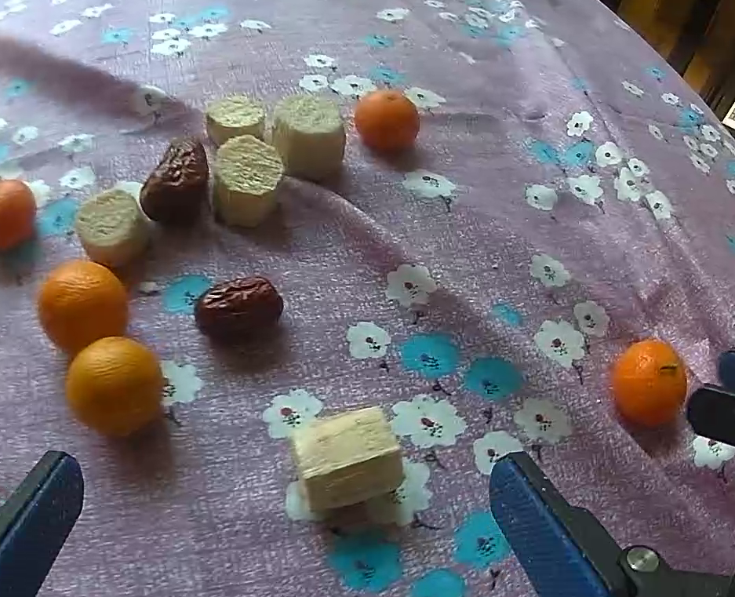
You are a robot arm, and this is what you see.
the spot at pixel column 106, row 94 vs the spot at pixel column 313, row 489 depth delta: 9.8 cm
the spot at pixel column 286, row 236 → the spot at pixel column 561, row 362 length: 13.1 cm
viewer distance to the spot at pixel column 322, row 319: 18.5 cm
